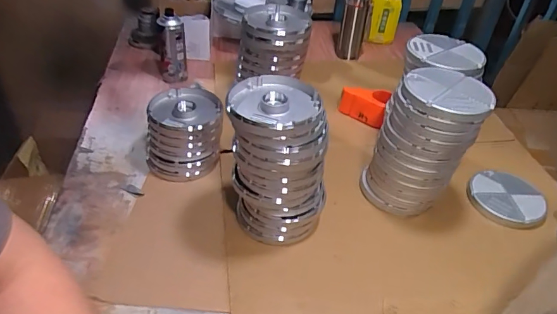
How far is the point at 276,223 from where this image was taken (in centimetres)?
65.4

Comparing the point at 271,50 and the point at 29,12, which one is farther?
the point at 29,12

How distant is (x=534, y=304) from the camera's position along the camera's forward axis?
0.45m

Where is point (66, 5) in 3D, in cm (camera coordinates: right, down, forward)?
(-63.8, -45.6, 126.5)

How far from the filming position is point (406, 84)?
2.129 ft

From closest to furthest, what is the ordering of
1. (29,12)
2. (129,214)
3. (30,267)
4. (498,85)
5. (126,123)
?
(30,267)
(129,214)
(126,123)
(29,12)
(498,85)

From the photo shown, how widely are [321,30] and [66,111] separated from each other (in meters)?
0.89

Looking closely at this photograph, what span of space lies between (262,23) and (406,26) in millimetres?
761

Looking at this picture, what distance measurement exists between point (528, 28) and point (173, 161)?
1.31m

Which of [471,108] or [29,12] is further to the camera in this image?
[29,12]

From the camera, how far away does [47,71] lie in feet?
4.49

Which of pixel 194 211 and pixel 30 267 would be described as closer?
pixel 30 267

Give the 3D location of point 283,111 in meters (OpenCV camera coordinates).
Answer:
(0.007, -0.063, 0.582)

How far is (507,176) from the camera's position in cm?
81.2

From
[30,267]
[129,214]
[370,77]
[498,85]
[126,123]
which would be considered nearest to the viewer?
[30,267]

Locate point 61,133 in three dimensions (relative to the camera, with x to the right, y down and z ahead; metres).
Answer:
(-0.735, -0.078, 1.423)

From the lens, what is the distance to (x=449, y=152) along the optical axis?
2.116 ft

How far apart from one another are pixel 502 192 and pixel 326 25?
0.78m

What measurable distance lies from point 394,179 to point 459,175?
32.3 cm

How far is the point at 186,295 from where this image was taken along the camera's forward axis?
596mm

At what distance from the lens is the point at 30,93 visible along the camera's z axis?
4.549ft

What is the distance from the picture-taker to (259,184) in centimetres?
61.4

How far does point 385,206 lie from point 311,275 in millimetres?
196
